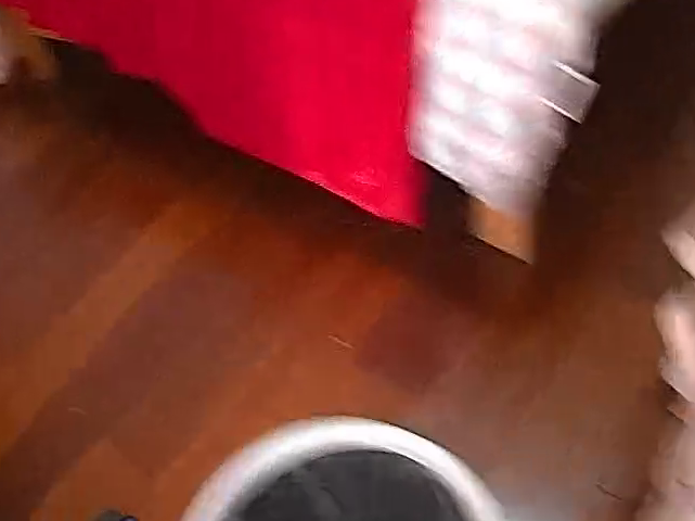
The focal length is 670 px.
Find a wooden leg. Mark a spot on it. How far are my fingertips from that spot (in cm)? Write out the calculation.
Where the fingertips would meet: pixel (420, 494), depth ≈ 13.1 cm
Wooden leg: pixel (520, 244), depth ≈ 97.2 cm
Ahead = object depth − fingertip depth = 97.2 − 13.1 = 84.1 cm
Right of the fingertips ≈ 14.8 cm
Down from the fingertips ≈ -14.8 cm
Total distance = √(ahead² + right² + down²) = √(84.1² + 14.8² + (-14.8)²) = 86.7 cm
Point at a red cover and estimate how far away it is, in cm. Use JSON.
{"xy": [285, 48], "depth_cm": 85.1}
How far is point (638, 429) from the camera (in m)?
0.813
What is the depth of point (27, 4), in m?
1.144
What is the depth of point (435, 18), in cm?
71.0
